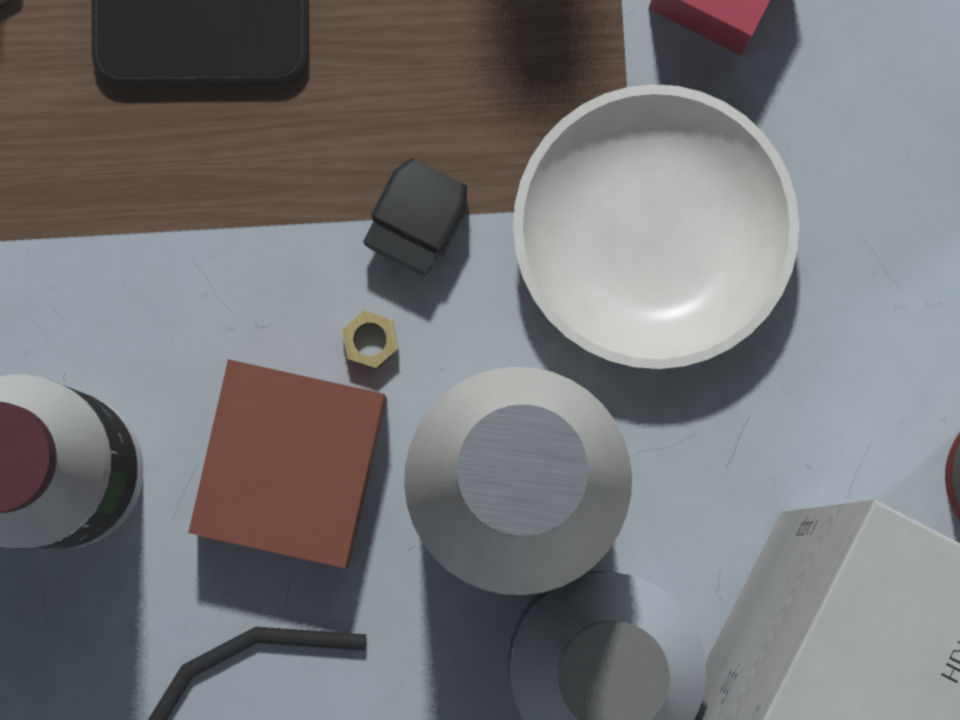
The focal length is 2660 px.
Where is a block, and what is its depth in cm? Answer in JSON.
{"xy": [288, 464], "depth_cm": 81.1}
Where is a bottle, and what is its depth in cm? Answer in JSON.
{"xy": [518, 480], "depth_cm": 60.5}
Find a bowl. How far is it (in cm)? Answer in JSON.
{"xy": [656, 226], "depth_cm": 83.7}
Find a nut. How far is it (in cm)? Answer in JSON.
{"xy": [362, 322], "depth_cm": 83.1}
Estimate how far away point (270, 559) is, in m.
0.834
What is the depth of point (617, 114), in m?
0.830
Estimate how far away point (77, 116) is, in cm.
84.4
